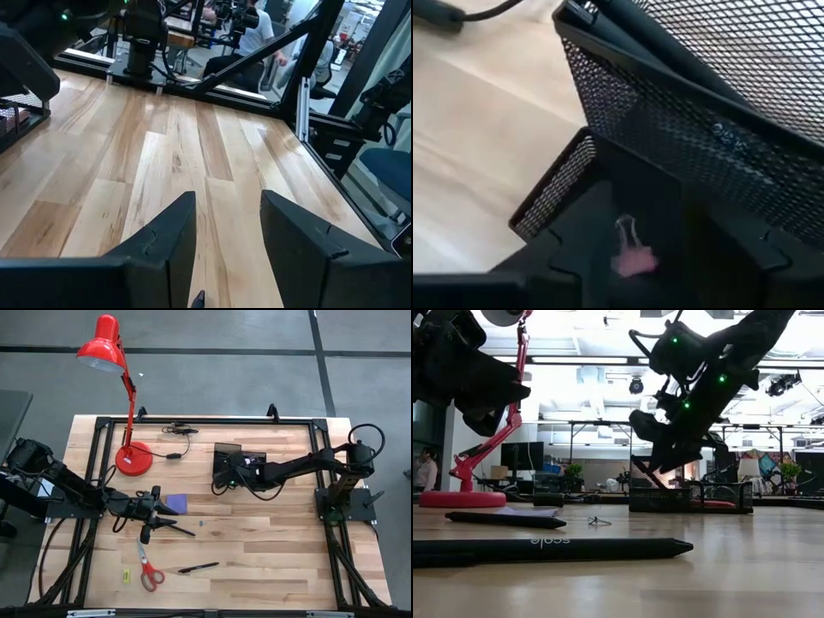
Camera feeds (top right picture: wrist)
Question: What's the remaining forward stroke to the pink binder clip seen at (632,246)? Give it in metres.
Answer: 0.04 metres

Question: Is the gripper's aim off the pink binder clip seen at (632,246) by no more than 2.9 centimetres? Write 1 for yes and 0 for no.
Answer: 0

